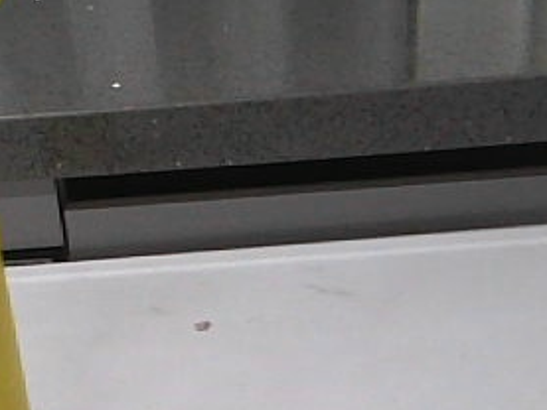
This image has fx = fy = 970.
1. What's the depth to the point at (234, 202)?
595 mm.
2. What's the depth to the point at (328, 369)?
471 mm.
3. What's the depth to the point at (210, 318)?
522 mm.
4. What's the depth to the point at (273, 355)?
484 mm.
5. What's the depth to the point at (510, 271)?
557 mm.
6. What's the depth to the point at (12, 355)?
352 mm.
